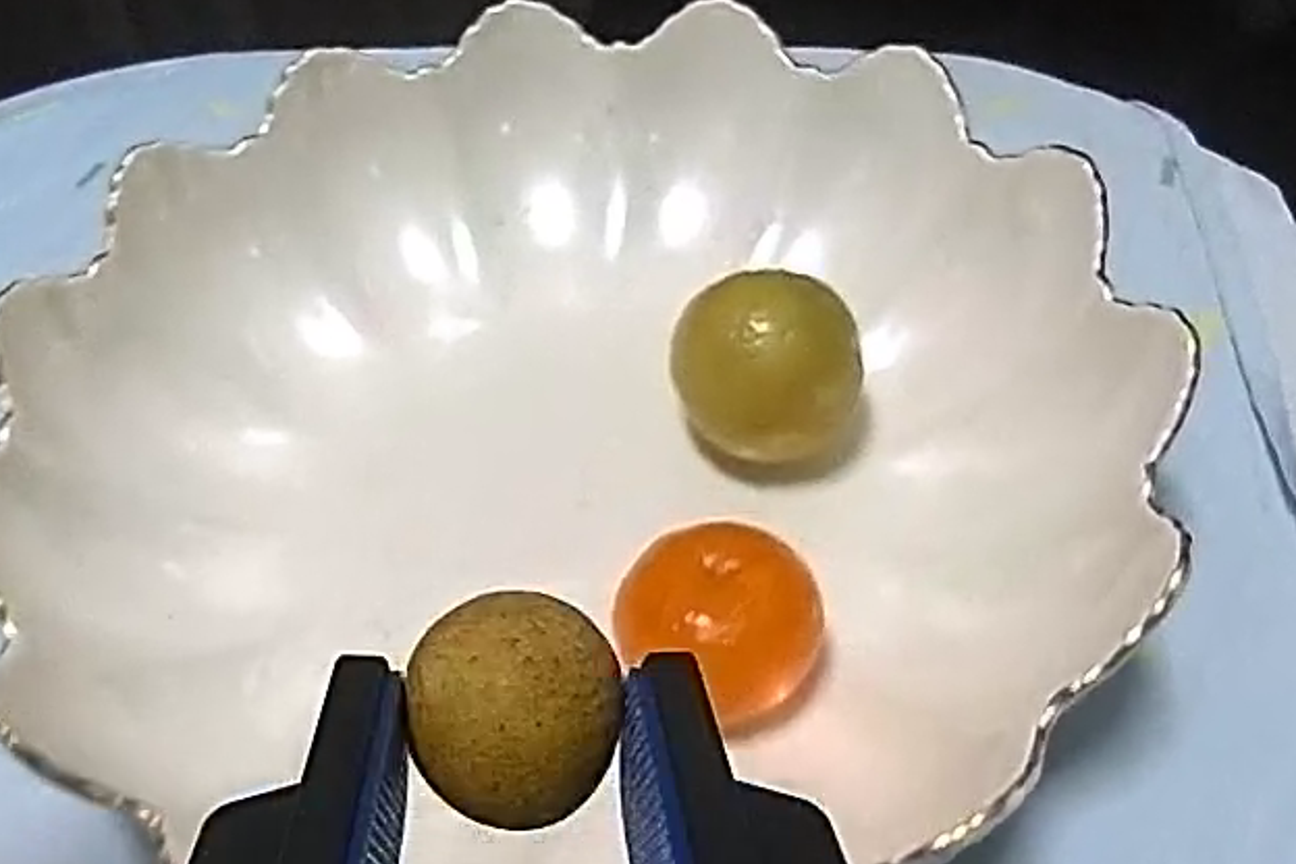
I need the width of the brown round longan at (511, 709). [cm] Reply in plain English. Edge to edge, the brown round longan at (511, 709) spans 2.0 centimeters.
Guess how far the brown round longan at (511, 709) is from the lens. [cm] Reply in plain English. In this image, the depth of the brown round longan at (511, 709) is roughly 11.1 centimeters.
